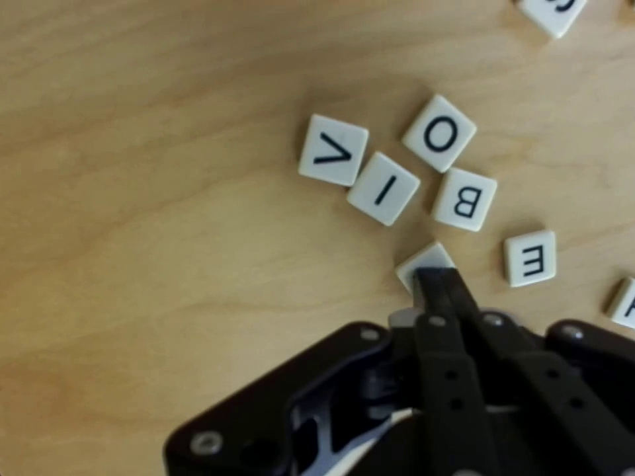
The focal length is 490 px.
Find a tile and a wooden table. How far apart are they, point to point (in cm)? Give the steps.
Tile: pixel (423, 260), depth ≈ 17.2 cm
Wooden table: pixel (124, 264), depth ≈ 15.3 cm
Gap across the image ≈ 9.7 cm
Depth gap = 17.2 − 15.3 = 1.9 cm
Total distance = √(gap across the image² + depth gap²) = √(9.7² + 1.9²) = 9.9 cm
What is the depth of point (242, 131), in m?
0.146
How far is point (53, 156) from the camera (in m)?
0.139
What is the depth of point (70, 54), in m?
0.131
